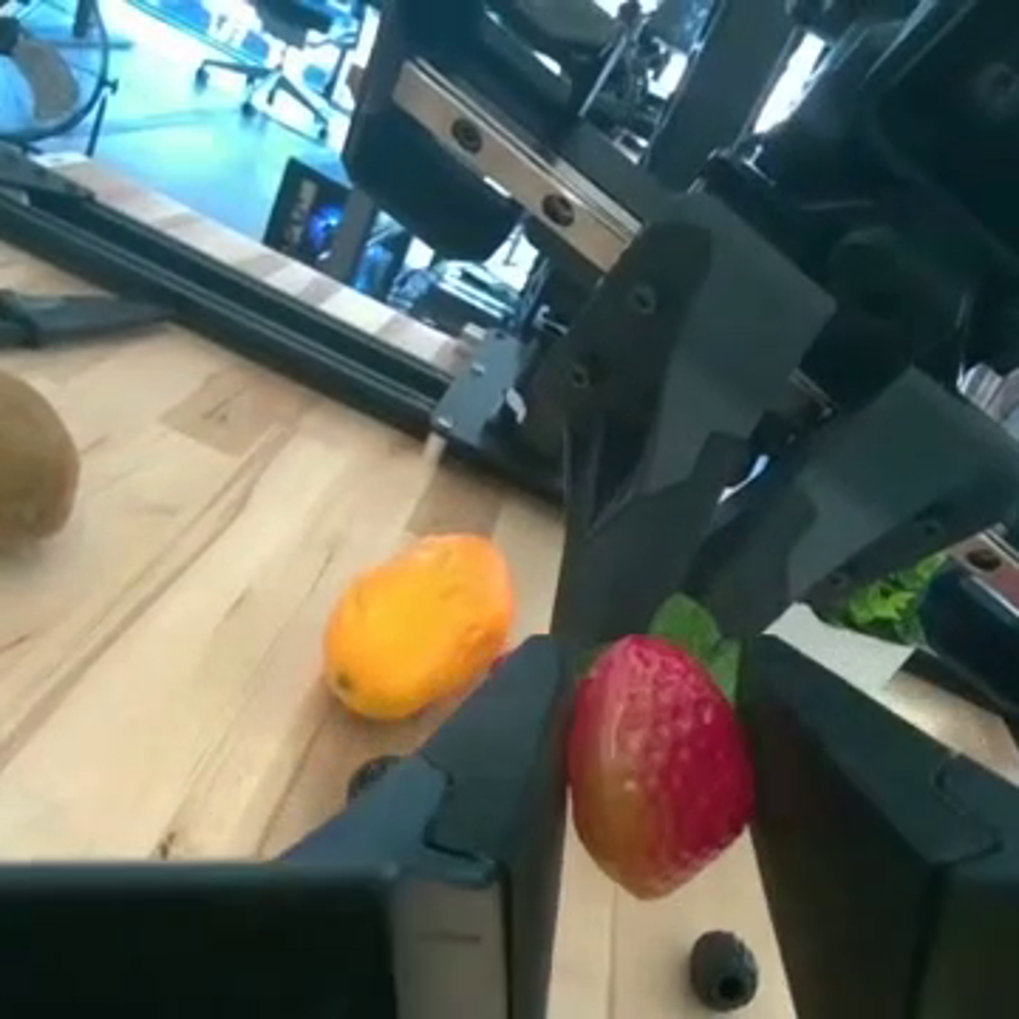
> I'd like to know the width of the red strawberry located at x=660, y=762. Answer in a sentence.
The true width of the red strawberry located at x=660, y=762 is 2 centimetres.
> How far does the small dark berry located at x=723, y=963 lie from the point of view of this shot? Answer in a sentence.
From the viewpoint of this photo, the small dark berry located at x=723, y=963 is 30 centimetres away.
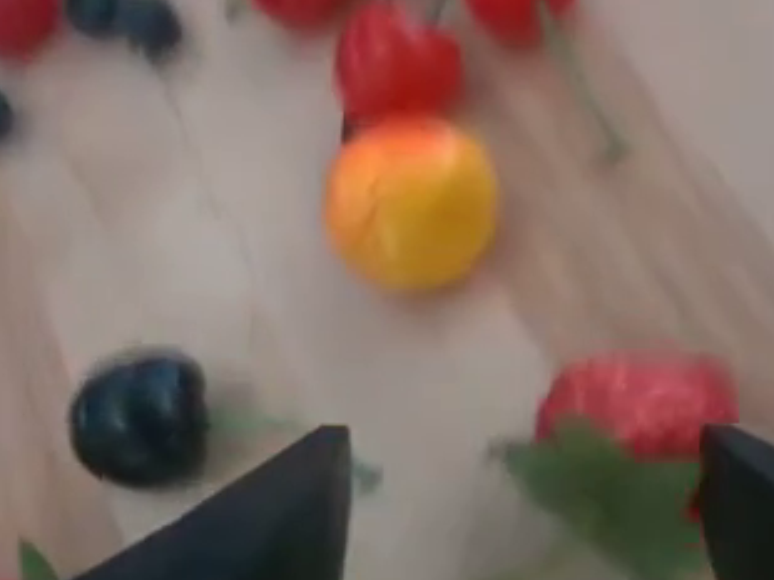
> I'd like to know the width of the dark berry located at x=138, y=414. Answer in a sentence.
The true width of the dark berry located at x=138, y=414 is 2 centimetres.
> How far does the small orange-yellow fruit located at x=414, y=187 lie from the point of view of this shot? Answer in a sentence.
From the viewpoint of this photo, the small orange-yellow fruit located at x=414, y=187 is 13 centimetres away.
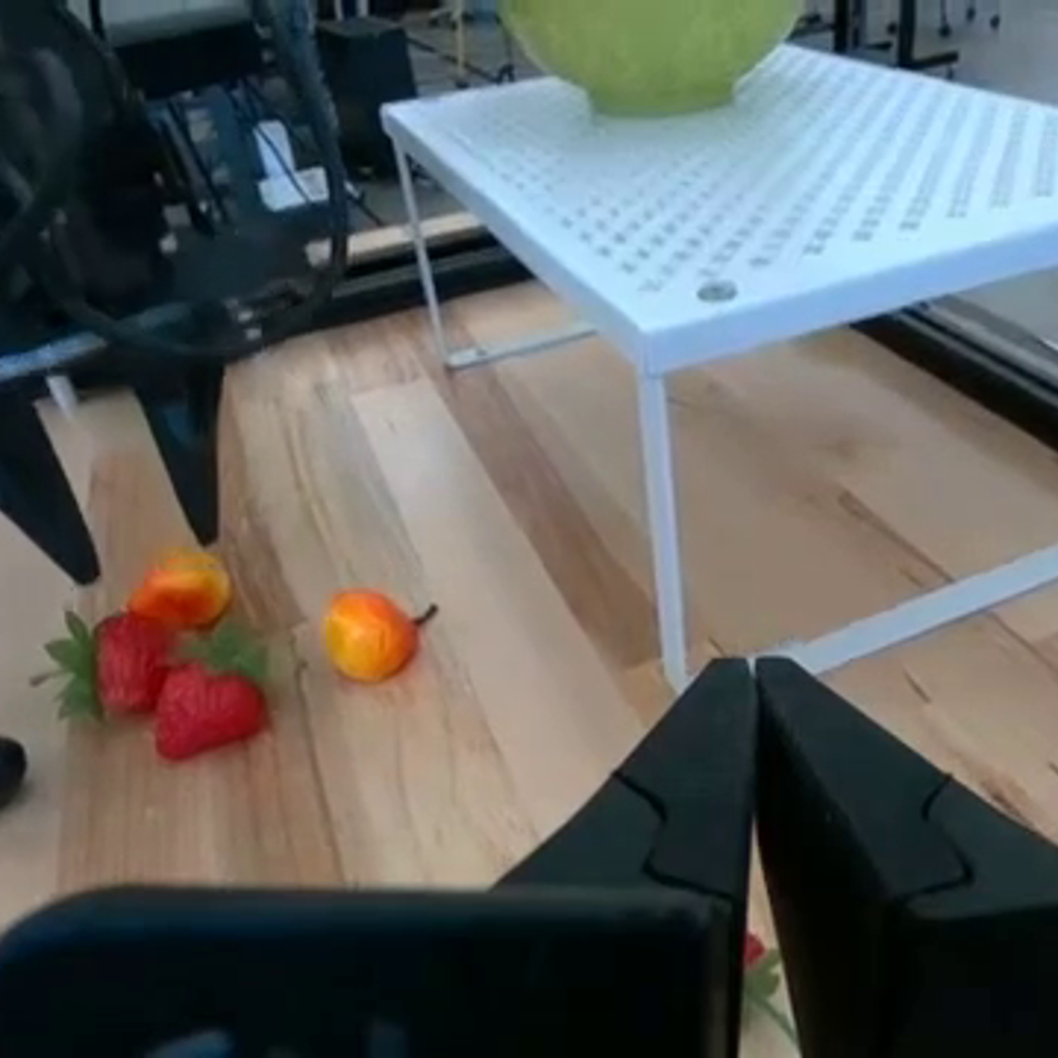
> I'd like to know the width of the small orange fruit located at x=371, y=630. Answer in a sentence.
The true width of the small orange fruit located at x=371, y=630 is 3 centimetres.
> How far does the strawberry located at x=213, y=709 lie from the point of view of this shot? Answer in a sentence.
From the viewpoint of this photo, the strawberry located at x=213, y=709 is 30 centimetres away.
